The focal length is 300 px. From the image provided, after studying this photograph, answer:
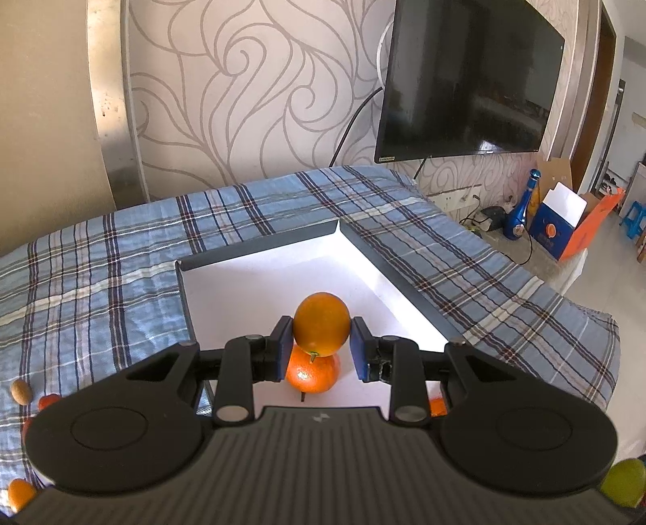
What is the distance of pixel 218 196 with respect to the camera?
389 mm

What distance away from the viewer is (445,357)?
0.089 meters

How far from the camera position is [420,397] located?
65 millimetres

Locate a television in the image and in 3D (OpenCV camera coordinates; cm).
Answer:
(464, 77), at (33.5, -41.6, 56.5)

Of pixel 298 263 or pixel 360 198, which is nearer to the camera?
pixel 298 263

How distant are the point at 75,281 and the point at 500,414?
0.385 meters

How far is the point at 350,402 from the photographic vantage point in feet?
0.646

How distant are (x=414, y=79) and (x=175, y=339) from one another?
1.936ft

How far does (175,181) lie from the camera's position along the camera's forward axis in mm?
493

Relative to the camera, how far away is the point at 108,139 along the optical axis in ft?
1.103

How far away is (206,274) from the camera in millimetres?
264

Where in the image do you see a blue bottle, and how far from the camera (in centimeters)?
(521, 214), 101.4 centimeters

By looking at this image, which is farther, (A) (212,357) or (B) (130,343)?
(B) (130,343)

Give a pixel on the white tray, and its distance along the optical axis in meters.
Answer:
[259, 279], 0.286 meters

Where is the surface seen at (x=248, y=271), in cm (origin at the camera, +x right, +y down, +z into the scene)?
(-7.0, 1.7, 28.4)

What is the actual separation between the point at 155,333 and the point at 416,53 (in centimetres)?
61.6

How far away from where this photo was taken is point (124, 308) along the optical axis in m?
0.246

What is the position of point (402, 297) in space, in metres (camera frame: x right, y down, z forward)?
(0.069, 0.037, 0.252)

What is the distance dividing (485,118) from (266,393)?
847mm

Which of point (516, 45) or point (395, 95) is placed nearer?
point (395, 95)

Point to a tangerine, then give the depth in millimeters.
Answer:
[313,374], 183 millimeters

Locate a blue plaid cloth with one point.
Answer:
(93, 291)
